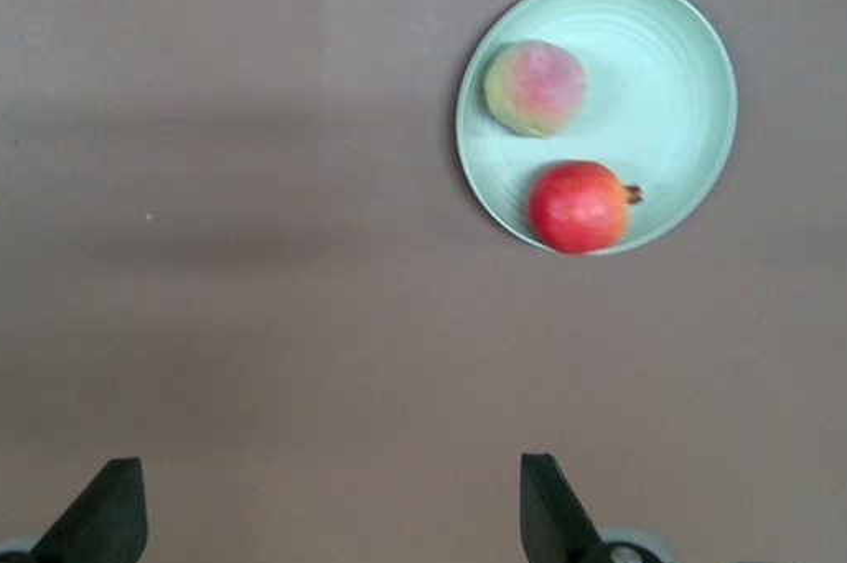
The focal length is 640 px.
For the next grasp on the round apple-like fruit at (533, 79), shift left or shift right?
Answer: Right, judging by the image.
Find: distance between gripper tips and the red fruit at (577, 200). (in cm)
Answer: I estimate 37 centimeters.
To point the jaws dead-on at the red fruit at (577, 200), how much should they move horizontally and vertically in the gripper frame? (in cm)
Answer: Move the gripper 17 centimeters right and 5 centimeters up.
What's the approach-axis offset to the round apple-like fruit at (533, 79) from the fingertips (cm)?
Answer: 32 centimeters from the fingertips.
